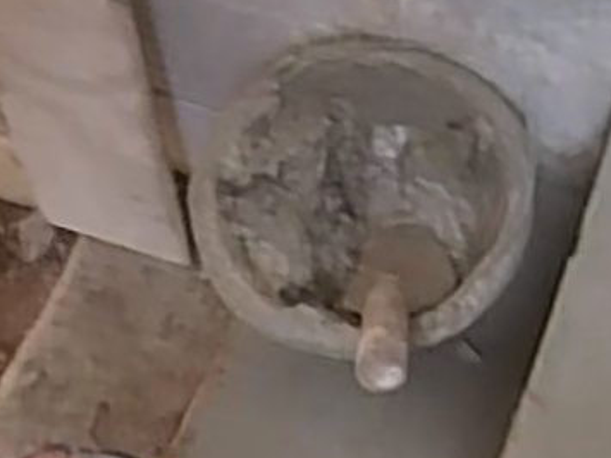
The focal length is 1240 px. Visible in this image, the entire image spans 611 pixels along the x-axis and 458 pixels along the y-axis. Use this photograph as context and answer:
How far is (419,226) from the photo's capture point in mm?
1048

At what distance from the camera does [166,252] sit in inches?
53.49

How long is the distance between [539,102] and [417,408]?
0.27m

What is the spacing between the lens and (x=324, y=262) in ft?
3.23

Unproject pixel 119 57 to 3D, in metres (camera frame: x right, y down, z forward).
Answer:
(-0.165, -0.153, 1.105)

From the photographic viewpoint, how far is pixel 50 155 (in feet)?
4.27

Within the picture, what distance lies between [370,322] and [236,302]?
119 mm

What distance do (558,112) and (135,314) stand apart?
0.57m

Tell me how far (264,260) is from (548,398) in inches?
11.00

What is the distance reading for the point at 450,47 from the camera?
955mm

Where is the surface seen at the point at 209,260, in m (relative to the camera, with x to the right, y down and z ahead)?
(-0.072, 0.024, 0.937)

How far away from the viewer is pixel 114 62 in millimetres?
1114

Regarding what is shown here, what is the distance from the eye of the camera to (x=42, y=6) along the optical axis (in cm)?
109.8

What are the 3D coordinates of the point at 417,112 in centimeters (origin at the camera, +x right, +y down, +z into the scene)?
(9.1, -9.5, 100.2)

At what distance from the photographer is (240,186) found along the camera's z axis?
3.169 feet

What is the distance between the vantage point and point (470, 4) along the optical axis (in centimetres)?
89.6
